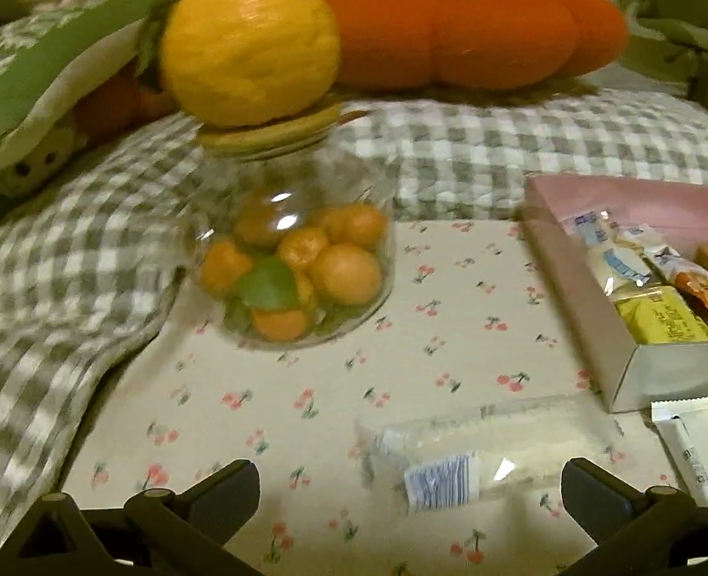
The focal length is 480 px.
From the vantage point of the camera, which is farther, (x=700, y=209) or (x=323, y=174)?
(x=700, y=209)

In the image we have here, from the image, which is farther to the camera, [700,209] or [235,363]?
[700,209]

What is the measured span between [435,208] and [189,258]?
0.21 meters

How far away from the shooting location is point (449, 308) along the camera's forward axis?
29.3cm

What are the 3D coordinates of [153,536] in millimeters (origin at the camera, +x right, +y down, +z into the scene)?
(-38, 43, 73)

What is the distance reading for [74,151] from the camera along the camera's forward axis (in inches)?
17.79

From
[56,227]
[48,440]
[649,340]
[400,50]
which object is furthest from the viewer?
[400,50]

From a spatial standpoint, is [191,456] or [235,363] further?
[235,363]

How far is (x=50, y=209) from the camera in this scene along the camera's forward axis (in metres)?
0.34

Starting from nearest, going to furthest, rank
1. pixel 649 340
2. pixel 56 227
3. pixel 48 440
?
pixel 48 440
pixel 649 340
pixel 56 227

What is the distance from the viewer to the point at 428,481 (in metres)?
0.18

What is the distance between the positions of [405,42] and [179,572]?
1.308 ft

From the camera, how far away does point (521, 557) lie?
0.16 meters

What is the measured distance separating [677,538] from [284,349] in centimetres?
24.1

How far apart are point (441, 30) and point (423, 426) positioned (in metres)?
0.32

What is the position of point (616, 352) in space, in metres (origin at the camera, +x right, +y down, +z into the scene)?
(0.126, 0.029, 0.202)

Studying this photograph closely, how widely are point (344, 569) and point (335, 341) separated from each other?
0.458 ft

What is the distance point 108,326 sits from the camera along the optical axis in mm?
275

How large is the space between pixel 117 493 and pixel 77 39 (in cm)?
39.8

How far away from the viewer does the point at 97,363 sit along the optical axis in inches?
8.96

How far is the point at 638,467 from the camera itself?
0.604 ft

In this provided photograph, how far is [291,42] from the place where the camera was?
0.666 ft

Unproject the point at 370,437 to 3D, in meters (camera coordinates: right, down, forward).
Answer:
(0.008, 0.072, 0.222)
